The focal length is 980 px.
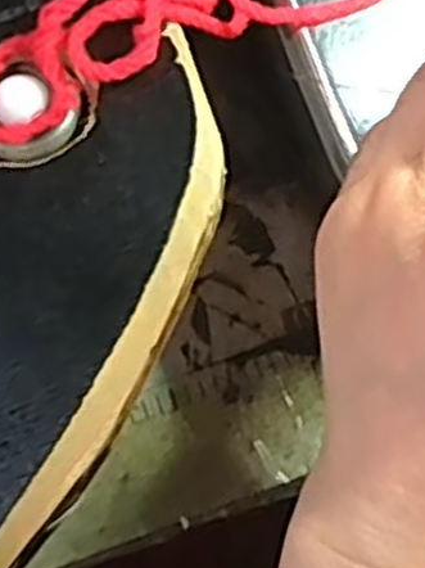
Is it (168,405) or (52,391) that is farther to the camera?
(168,405)

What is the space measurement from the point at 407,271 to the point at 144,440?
0.154 m

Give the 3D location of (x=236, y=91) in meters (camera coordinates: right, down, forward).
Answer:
(0.009, -0.068, 0.345)

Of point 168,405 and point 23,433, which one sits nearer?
point 23,433

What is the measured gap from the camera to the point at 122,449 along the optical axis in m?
0.332

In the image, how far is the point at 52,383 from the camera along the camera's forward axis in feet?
0.753

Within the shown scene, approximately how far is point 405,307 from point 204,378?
5.49 inches

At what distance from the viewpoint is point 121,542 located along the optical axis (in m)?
0.325

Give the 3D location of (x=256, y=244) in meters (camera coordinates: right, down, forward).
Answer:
(0.015, -0.014, 0.342)

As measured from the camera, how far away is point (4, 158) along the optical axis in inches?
9.60

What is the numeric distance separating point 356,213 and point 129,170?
0.193 feet

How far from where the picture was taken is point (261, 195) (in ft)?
1.131

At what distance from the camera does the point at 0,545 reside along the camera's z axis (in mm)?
222

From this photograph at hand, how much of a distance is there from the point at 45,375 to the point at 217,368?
0.112 meters

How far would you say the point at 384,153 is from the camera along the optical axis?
213 mm

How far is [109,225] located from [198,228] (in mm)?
21

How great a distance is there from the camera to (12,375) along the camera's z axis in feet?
0.758

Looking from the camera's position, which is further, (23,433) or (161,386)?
(161,386)

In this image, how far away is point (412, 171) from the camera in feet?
0.663

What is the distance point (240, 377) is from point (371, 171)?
0.135m

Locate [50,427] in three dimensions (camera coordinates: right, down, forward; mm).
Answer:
(-37, 32, 228)
